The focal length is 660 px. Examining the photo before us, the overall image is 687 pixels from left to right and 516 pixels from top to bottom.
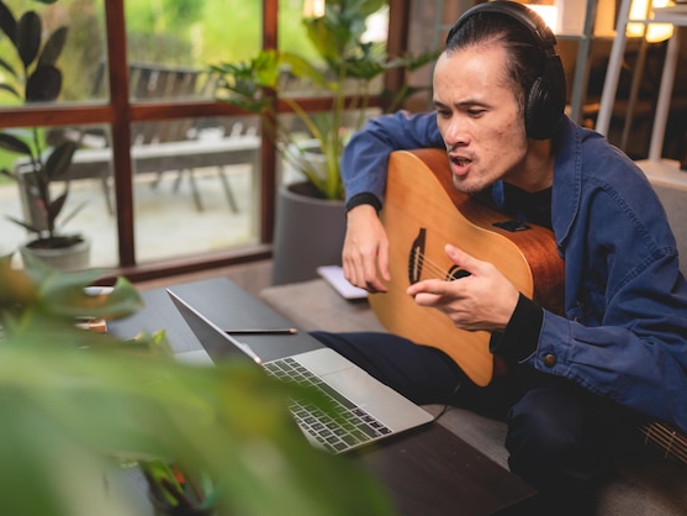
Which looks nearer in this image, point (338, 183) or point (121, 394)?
point (121, 394)

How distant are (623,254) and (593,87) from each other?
4.11 ft

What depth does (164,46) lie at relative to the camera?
8.37 feet

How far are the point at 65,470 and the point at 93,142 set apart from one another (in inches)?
94.1

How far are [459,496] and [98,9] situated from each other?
213cm

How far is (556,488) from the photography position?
1.09 metres

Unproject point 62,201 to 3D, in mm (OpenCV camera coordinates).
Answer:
(-979, -195, 2268)

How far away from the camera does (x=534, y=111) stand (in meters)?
1.21

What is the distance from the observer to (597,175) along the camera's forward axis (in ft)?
3.99

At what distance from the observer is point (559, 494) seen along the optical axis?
43.3 inches

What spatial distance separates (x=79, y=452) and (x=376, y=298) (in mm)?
1617

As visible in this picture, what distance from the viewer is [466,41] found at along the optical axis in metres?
1.28

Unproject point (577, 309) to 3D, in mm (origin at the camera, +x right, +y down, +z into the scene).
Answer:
(443, 97, 1251)

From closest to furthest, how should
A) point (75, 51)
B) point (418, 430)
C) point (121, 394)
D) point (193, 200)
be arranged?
point (121, 394)
point (418, 430)
point (75, 51)
point (193, 200)

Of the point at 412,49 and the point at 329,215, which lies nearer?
the point at 329,215

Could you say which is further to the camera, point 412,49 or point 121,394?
point 412,49

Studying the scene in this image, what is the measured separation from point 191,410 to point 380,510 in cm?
9

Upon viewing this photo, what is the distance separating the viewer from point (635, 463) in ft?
4.20

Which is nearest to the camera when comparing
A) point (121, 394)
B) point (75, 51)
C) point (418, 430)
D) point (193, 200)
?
point (121, 394)

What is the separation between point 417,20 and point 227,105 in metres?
0.96

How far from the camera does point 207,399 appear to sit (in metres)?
0.27

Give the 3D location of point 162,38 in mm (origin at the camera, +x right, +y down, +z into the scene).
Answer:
(-704, -850, 2537)

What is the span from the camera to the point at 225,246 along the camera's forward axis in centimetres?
290
